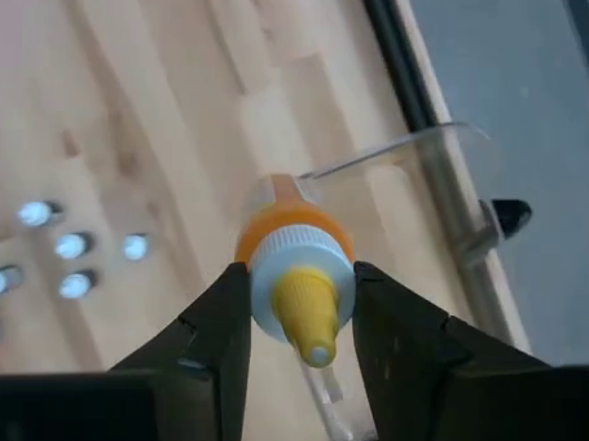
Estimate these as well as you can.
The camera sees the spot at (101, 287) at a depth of 33.2 centimeters.
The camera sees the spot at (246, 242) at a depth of 11.6 centimeters.
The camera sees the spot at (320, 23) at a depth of 36.6 centimeters.
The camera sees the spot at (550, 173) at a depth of 138.4 centimeters.
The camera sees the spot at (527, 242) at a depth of 137.1 centimeters.
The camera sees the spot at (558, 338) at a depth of 140.1 centimeters.
